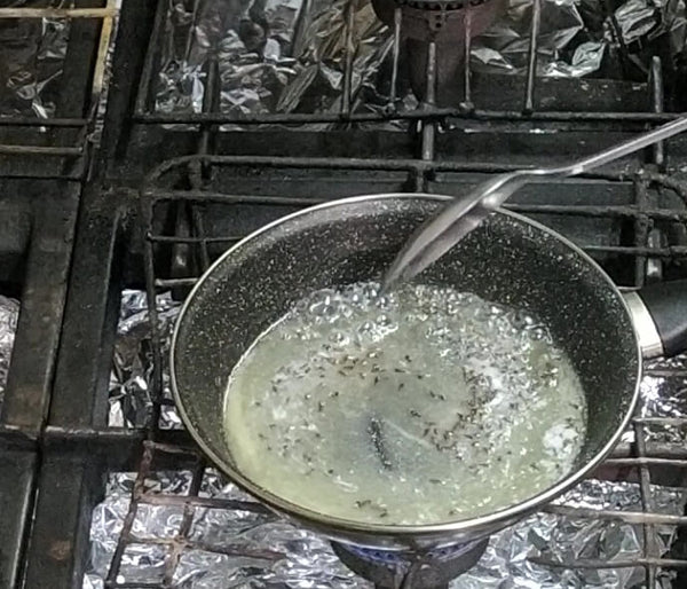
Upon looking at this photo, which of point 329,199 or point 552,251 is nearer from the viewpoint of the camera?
point 552,251

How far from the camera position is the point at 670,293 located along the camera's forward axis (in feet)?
2.15

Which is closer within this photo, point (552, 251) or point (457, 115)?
point (552, 251)

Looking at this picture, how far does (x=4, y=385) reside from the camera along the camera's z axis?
822mm

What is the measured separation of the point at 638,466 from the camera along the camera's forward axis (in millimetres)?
682

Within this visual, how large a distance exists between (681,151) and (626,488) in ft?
0.73

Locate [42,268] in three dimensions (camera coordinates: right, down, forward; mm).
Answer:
(-182, -16, 793)

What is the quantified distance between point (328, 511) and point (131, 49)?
46 centimetres

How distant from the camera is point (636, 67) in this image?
979 mm

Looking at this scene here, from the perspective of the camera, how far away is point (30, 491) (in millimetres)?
703

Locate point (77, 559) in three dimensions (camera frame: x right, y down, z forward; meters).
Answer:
(-0.14, 0.14, 0.68)

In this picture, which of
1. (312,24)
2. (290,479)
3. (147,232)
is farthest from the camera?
(312,24)

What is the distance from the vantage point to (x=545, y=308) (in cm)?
69

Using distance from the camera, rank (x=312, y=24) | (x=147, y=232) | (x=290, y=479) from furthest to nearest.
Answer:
(x=312, y=24) > (x=147, y=232) > (x=290, y=479)

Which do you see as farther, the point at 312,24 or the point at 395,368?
the point at 312,24

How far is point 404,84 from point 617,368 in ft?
1.30

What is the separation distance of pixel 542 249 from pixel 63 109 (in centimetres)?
37

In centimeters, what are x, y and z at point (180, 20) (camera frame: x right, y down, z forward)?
(-13, -21, 103)

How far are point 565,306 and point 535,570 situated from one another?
0.52ft

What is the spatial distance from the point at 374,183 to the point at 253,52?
23 centimetres

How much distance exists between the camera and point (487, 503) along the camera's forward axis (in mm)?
604

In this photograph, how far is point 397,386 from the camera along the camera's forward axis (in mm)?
663

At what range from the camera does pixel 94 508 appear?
0.75 m
